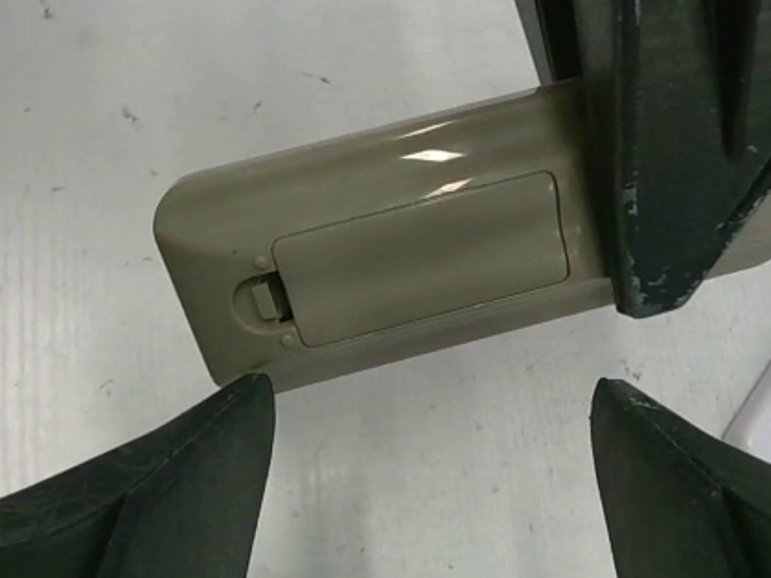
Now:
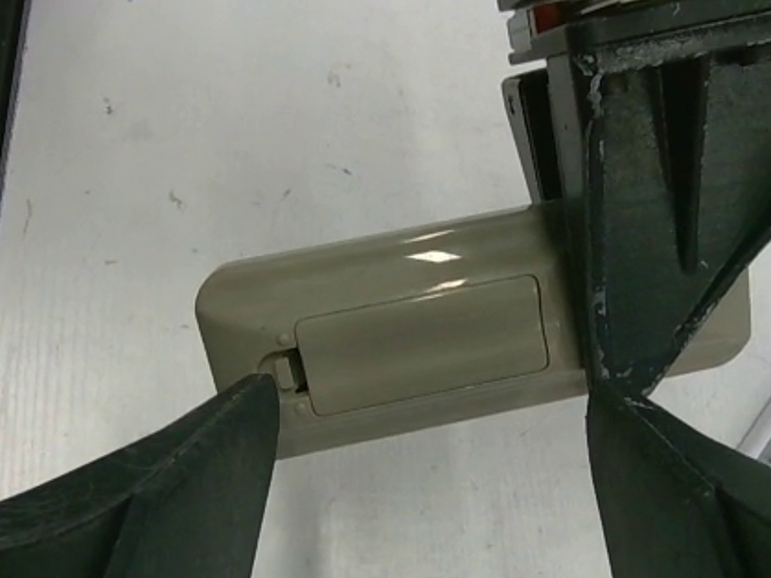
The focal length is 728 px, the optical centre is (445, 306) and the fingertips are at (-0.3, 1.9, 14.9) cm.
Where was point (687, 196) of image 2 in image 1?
[736, 65]
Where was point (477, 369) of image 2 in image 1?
[486, 285]
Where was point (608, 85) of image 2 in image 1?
out of view
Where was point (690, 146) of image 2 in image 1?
[743, 2]
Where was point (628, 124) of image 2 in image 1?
out of view
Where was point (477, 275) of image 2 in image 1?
[483, 174]
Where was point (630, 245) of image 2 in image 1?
[665, 130]
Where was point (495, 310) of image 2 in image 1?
[506, 215]
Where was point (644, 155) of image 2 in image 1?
[685, 16]
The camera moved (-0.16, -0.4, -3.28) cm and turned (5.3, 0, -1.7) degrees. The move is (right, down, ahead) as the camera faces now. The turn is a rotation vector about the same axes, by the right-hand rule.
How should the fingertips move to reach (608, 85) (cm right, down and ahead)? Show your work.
Same point in image 1: out of view, so can't triangulate
Depth ≈ 13.7 cm
Right of the camera = (x - centre x) × depth / focal length = (608 - 445) × 13.7 / 728 = 3.1 cm
Down from the camera = (y - centre y) × depth / focal length = (85 - 306) × 13.7 / 728 = -4.2 cm
Offset = (right, down, depth) - fingertips = (3.1, -4.2, 13.7) - (-0.3, 1.9, 14.9) = (3.4, -6.1, -1.2) cm
Between the fingers? no
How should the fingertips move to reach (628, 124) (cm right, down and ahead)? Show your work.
Same point in image 1: out of view, so can't triangulate
Depth ≈ 14.2 cm
Right of the camera = (x - centre x) × depth / focal length = (628 - 445) × 14.2 / 728 = 3.6 cm
Down from the camera = (y - centre y) × depth / focal length = (124 - 306) × 14.2 / 728 = -3.6 cm
Offset = (right, down, depth) - fingertips = (3.6, -3.6, 14.2) - (-0.3, 1.9, 14.9) = (3.9, -5.5, -0.7) cm
Between the fingers? no
